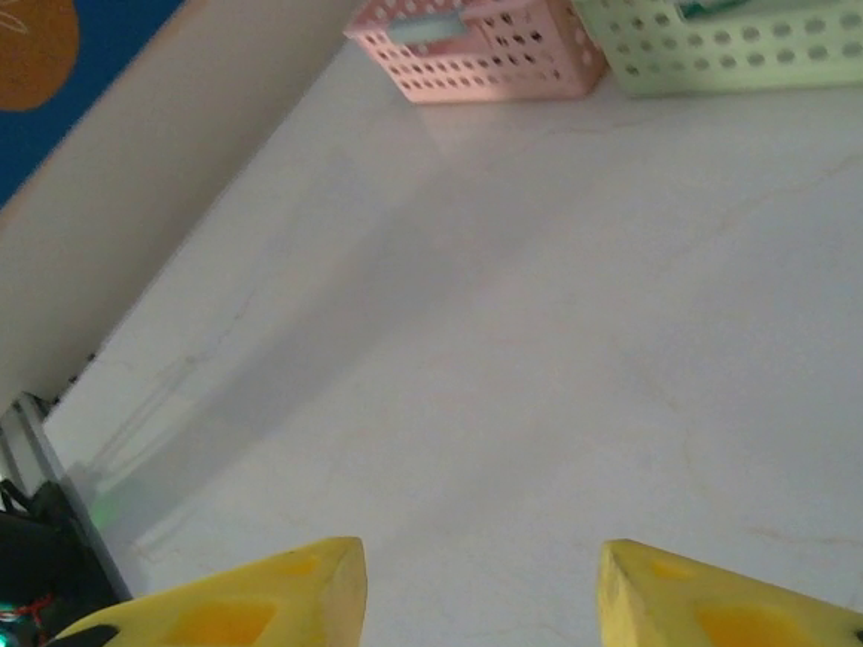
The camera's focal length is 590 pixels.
### If the end effector should aim straight at the green basket @ (x=755, y=43), what in-plane move is needed? [meters]
right: 0.137 m, up: 0.082 m

### what's the in-plane offset to the pink basket @ (x=448, y=51) from the tool tip's line
[meters]
left: 0.023 m, up: 0.081 m

